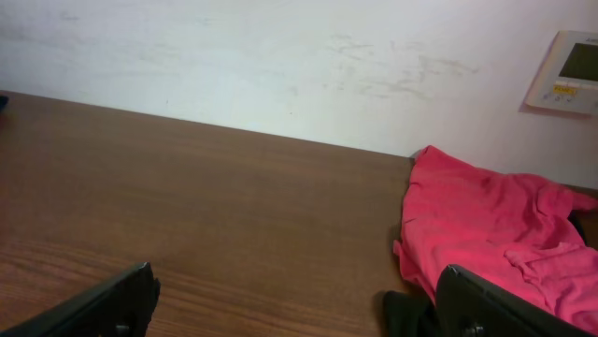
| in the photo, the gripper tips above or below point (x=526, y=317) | above |
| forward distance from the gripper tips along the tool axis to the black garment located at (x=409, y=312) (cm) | 11.8 |
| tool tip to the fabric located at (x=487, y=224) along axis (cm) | 27.7 |
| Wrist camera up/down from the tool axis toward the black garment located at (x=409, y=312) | down |
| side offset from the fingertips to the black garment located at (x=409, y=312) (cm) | right by 9.9 |
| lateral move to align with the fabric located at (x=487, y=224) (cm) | right by 26.2 |
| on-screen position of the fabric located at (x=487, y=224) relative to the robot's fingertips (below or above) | above |
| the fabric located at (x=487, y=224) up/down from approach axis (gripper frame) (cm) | down by 17.3 |
